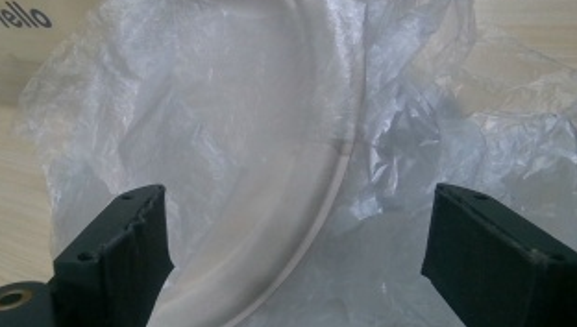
Seen from the camera, point (x=6, y=82) lies at a depth of 32.3 cm.
Comparing how far point (x=561, y=93) and point (x=391, y=274) are from the camera, the farther is point (x=561, y=93).
Between point (x=566, y=261) and point (x=527, y=193), the object deeper in the scene is point (x=527, y=193).
Of the pair point (x=576, y=104) and point (x=385, y=307), the one farther out is point (x=576, y=104).
